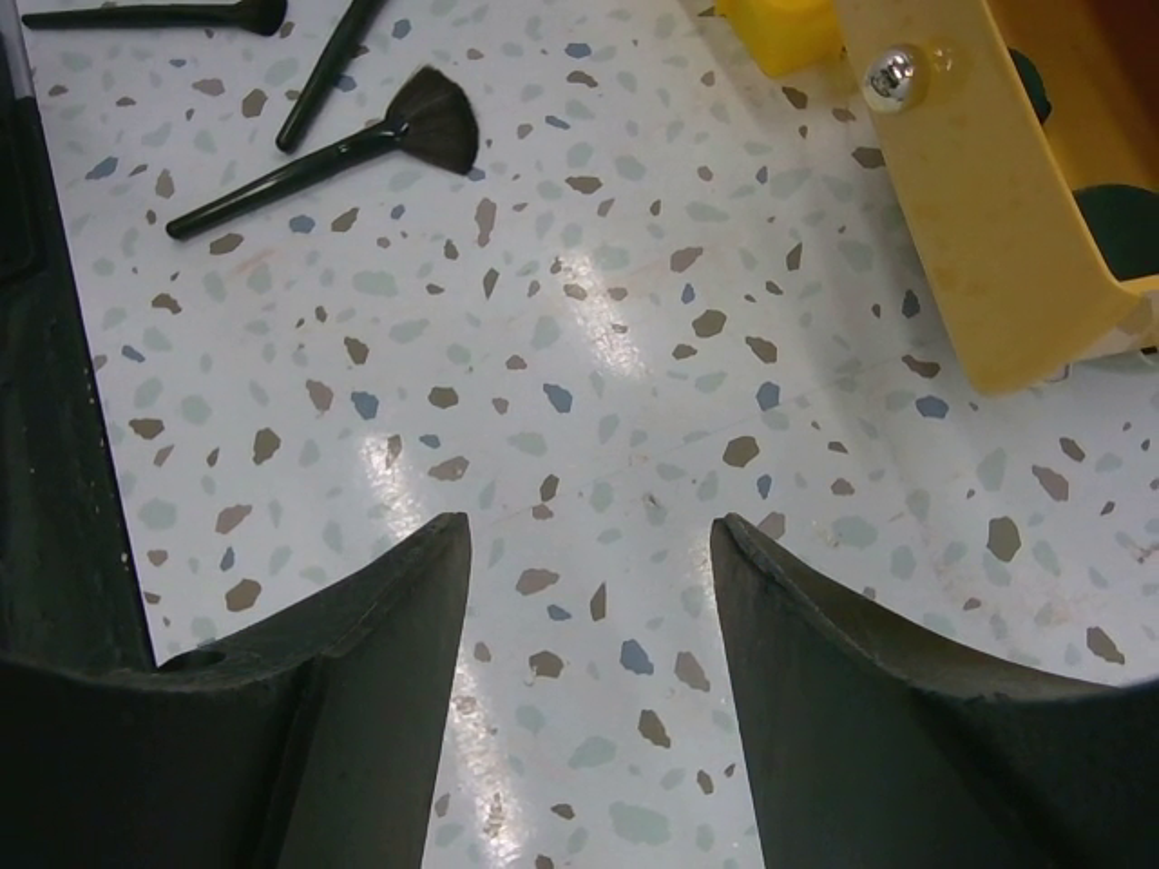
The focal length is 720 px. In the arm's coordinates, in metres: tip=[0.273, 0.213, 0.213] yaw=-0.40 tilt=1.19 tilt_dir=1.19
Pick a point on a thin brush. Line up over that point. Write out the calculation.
Thin brush: at (335, 62)
Going straight down, the gripper lands at: (616, 613)
Error right in the picture ≈ -0.166 m
Error up in the picture ≈ 0.327 m
Picture right, in the arm's axes = (cos(yaw), sin(yaw)) = (cos(-0.40), sin(-0.40)) = (0.921, -0.389)
Picture up, in the arm's axes = (-sin(yaw), cos(yaw)) = (0.389, 0.921)
Move = error right × picture right + error up × picture up = -0.166 × (0.921, -0.389) + 0.327 × (0.389, 0.921) = (-0.026, 0.366) m
Target = tip + move = (0.273, 0.213) + (-0.026, 0.366) = (0.247, 0.579) m
Distance to move = √((-0.026)² + 0.366²) = 0.367 m
Lined up before the move (within 0.02 m)? 0.367 ≥ 0.02, so no
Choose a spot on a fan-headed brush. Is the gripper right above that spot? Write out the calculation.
Fan-headed brush: at (346, 152)
Going straight down, the gripper lands at: (616, 613)
Error right in the picture ≈ -0.153 m
Error up in the picture ≈ 0.259 m
Picture right, in the arm's axes = (cos(yaw), sin(yaw)) = (cos(-0.40), sin(-0.40)) = (0.921, -0.389)
Picture up, in the arm's axes = (-sin(yaw), cos(yaw)) = (0.389, 0.921)
Move = error right × picture right + error up × picture up = -0.153 × (0.921, -0.389) + 0.259 × (0.389, 0.921) = (-0.040, 0.298) m
Target = tip + move = (0.273, 0.213) + (-0.040, 0.298) = (0.233, 0.511) m
Distance to move = √((-0.040)² + 0.298²) = 0.301 m
Lined up (within 0.02 m)? 0.301 ≥ 0.02, so no
